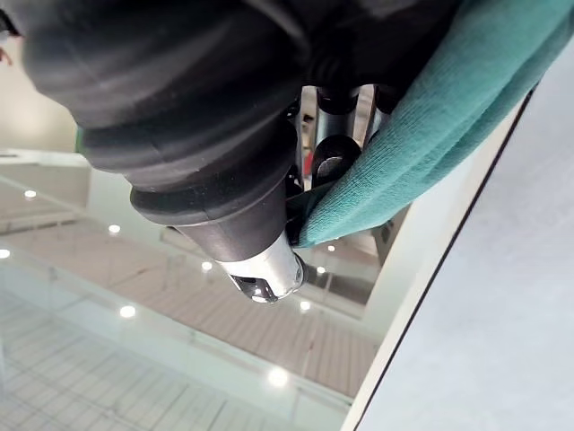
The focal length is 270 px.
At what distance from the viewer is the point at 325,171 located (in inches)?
3.88

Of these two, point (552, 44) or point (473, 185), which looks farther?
point (473, 185)

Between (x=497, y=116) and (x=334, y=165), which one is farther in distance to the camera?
(x=334, y=165)

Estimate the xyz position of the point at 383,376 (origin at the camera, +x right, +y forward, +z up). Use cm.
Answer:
(23.5, 61.5, -34.5)

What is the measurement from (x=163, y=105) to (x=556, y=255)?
0.69m

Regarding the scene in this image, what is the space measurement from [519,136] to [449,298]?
0.32 meters

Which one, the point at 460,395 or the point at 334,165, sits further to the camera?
the point at 460,395

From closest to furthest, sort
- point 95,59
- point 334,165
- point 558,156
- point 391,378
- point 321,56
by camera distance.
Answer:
point 95,59, point 321,56, point 334,165, point 558,156, point 391,378

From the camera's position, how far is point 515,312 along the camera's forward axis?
0.52m

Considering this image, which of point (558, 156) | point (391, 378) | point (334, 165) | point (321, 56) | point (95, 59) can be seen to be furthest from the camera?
point (391, 378)

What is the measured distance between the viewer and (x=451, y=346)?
565 millimetres

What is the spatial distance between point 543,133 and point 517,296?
30.1 cm

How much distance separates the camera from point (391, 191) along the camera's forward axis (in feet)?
0.23

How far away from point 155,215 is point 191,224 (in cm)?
1.0

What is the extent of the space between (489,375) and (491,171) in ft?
1.40

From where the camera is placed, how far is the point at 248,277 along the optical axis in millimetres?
94

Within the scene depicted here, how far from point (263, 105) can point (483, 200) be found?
57.0 centimetres

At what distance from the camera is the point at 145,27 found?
44mm

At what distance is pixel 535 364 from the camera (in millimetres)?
539

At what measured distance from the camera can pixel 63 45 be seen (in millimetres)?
44

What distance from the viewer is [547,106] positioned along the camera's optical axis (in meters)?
0.43

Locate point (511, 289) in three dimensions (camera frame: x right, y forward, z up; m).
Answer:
(0.444, 0.515, -0.124)

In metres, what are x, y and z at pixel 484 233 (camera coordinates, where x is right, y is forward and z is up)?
(0.380, 0.500, -0.016)
